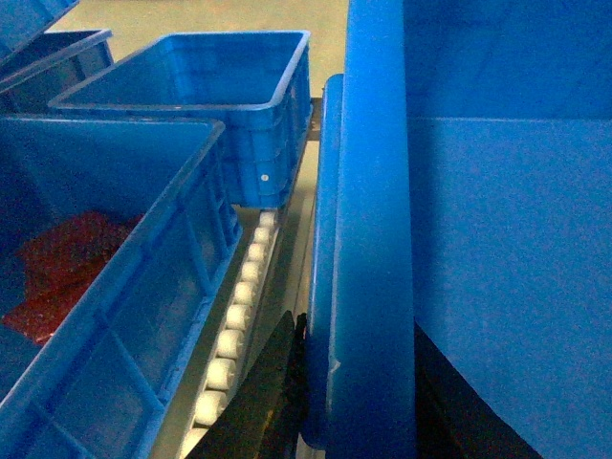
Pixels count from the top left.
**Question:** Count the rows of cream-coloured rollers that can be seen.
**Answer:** One row

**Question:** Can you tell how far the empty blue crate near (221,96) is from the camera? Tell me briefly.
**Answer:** Around 35 inches.

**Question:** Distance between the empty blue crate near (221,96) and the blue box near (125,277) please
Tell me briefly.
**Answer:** They're about 28 inches apart.

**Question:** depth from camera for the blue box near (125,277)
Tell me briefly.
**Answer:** I'd say 11 inches.

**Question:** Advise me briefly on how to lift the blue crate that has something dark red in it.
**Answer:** Grip opposite rims and keep it level

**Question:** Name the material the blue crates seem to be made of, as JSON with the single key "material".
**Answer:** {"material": "plastic"}

